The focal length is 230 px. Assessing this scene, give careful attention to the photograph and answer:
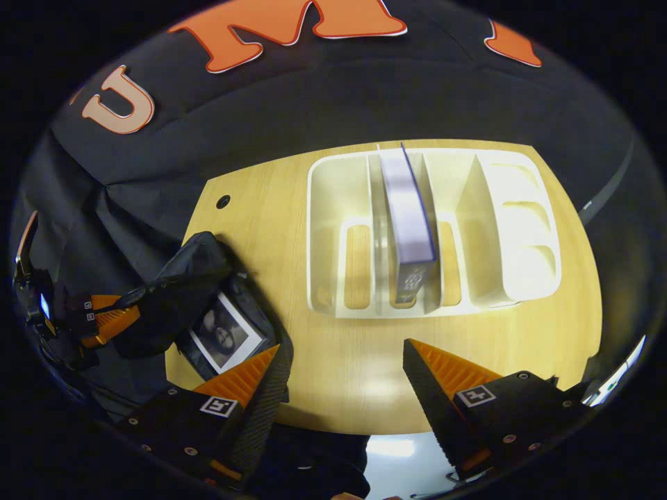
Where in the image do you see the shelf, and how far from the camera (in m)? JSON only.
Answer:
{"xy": [507, 229], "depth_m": 0.216}

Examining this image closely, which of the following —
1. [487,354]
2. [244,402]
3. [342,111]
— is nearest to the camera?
[244,402]

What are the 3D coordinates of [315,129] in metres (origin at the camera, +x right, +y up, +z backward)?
(-0.045, 0.346, -0.486)

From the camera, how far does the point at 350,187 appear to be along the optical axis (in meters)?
0.358

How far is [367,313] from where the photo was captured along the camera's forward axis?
372 millimetres

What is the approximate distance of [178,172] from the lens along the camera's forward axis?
634 mm

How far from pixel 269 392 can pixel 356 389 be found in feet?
1.014

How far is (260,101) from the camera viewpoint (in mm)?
366

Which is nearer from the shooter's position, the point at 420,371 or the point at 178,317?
the point at 420,371

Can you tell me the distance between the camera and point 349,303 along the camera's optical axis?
39.0 centimetres

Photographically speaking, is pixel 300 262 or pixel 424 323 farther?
pixel 300 262

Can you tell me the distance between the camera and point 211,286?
380 mm

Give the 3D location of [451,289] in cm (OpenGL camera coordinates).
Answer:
(20.5, -7.6, -34.1)

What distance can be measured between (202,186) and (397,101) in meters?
0.783

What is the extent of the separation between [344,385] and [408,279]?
279 millimetres

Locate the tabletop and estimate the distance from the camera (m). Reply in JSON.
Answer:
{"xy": [375, 375], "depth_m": 0.323}

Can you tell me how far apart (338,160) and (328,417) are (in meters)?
0.507

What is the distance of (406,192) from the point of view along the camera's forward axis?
0.622ft

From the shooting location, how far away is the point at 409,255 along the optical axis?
0.160 m
